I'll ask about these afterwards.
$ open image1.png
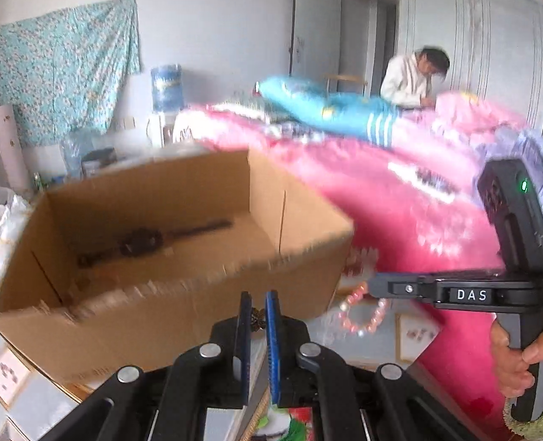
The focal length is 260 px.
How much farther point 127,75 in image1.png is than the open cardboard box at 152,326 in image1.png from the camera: 4.8 ft.
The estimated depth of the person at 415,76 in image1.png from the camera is 4.4 ft.
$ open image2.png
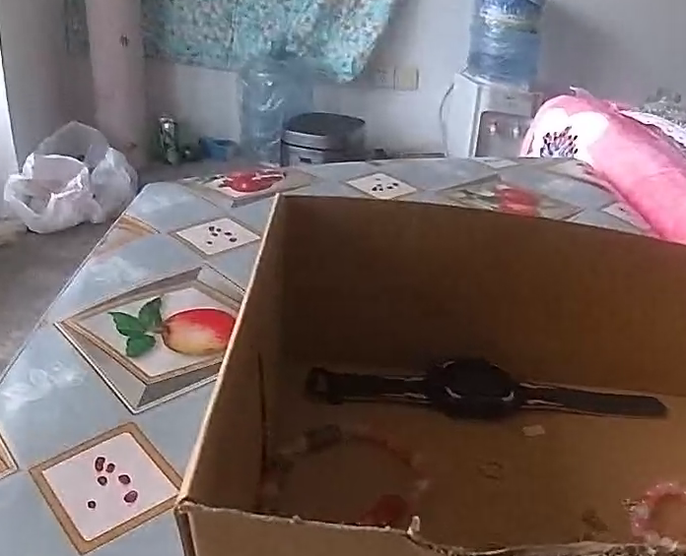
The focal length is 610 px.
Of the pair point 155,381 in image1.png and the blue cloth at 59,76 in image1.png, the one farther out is the blue cloth at 59,76 in image1.png.
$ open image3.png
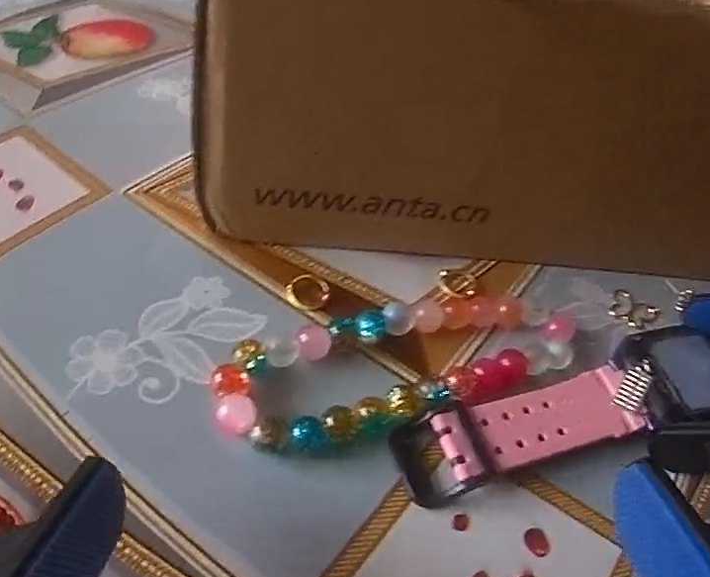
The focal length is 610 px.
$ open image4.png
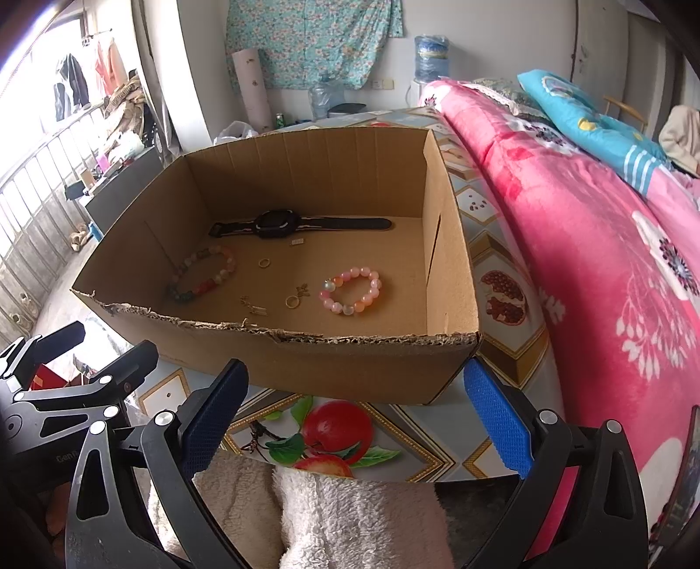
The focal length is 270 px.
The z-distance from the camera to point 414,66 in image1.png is 4.3 ft.
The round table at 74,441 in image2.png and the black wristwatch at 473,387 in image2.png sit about 0.8 ft from each other.
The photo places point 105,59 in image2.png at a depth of 6.2 ft.
